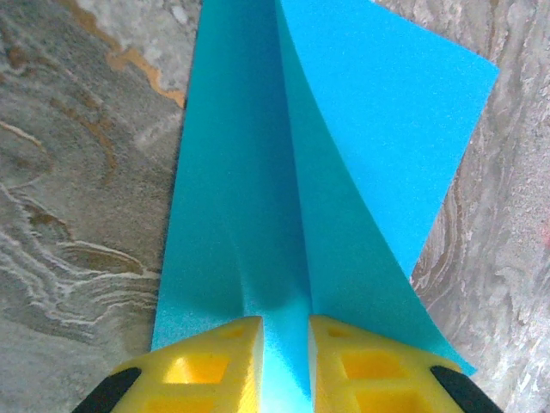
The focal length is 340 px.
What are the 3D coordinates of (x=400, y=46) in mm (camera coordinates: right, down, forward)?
(33, -43, 90)

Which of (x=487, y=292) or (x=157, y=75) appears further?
(x=487, y=292)

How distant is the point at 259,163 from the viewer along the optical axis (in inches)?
3.13

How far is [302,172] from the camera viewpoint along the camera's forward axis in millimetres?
85

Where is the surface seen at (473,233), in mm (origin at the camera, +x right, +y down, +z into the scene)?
(90, 12, 156)

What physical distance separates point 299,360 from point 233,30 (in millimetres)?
97

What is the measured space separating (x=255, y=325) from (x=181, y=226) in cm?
3.0

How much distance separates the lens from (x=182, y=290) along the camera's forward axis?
0.080m

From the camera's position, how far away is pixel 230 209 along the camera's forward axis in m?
0.080

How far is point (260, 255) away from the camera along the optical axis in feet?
0.290

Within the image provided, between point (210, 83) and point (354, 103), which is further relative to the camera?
point (354, 103)

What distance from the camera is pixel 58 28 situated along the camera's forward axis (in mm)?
52

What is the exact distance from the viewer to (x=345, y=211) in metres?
0.087

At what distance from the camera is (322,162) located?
0.281 ft

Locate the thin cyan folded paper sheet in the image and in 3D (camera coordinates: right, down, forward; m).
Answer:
[249, 172], at (-0.007, -0.008, 0.079)

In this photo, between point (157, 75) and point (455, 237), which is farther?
point (455, 237)

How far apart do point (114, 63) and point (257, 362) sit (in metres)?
0.068

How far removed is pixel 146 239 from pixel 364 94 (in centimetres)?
6.6
